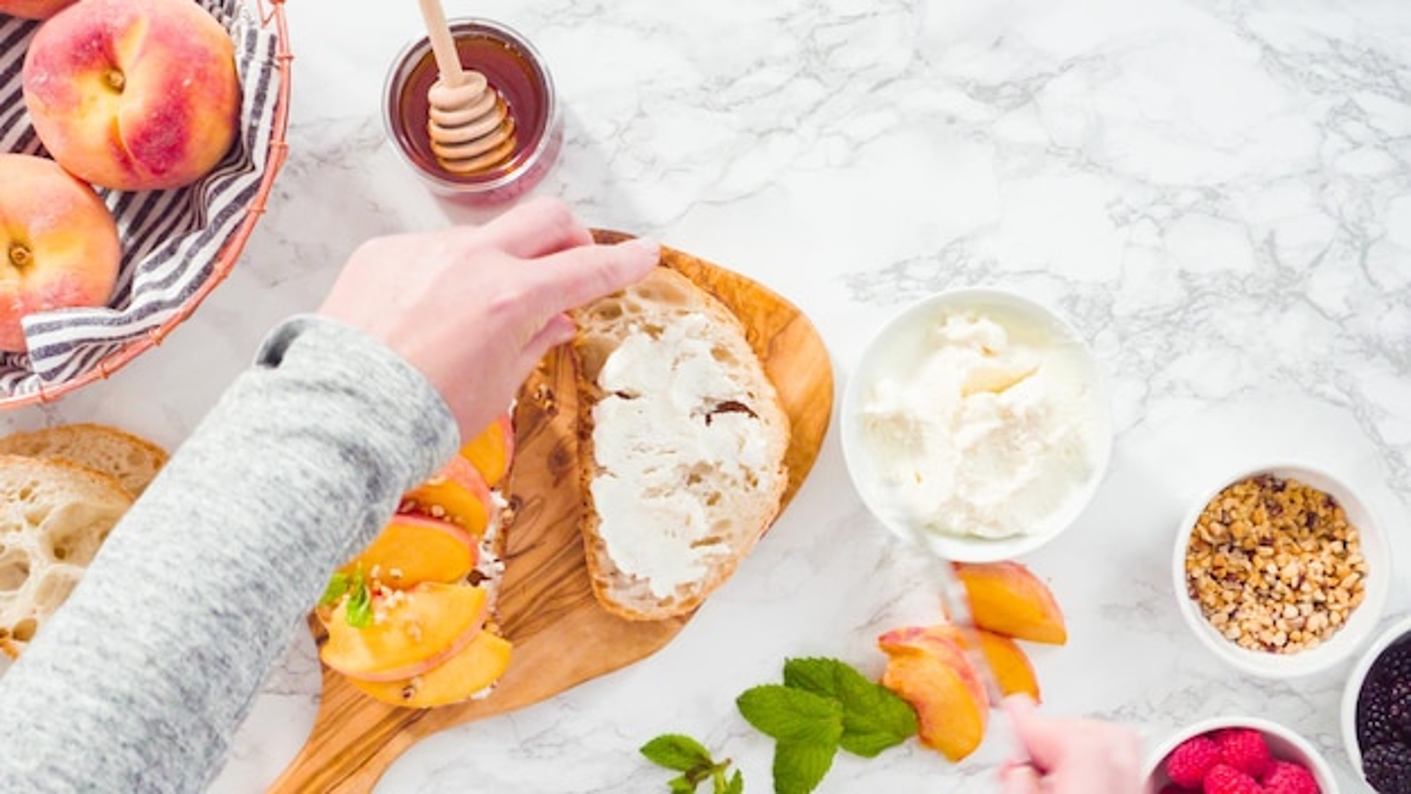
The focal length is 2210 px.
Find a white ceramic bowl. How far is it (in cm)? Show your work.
Pixel: (907, 364)
Edge pixels: (846, 461), (1098, 366)
Size in pixels = sqrt((1098 - 846)^2 + (461 - 366)^2) = 269 px
Actual size: about 10.6 cm
Distance = focal length * actual size / size in pixels = 2210 * 10.6 / 269 = 87.1 cm
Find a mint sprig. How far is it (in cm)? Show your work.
Pixel: (857, 704)
Edge pixels: (790, 659), (904, 740)
Size in pixels = sqrt((904 - 790)^2 + (740 - 659)^2) = 140 px
Actual size: about 5.6 cm
Distance = focal length * actual size / size in pixels = 2210 * 5.6 / 140 = 88.4 cm
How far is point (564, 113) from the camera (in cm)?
90.0
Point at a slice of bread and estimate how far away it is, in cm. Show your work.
Pixel: (672, 447)
Edge pixels: (672, 271), (672, 614)
Size in pixels = 614 - 271 = 343 px
Actual size: about 13.4 cm
Distance = focal length * actual size / size in pixels = 2210 * 13.4 / 343 = 86.3 cm
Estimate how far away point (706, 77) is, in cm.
90.0
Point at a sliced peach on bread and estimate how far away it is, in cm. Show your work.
Pixel: (404, 630)
Edge pixels: (321, 655), (485, 603)
Size in pixels = sqrt((485 - 321)^2 + (655 - 603)^2) = 172 px
Actual size: about 6.6 cm
Distance = focal length * actual size / size in pixels = 2210 * 6.6 / 172 = 84.8 cm
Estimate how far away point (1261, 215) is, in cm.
90.7
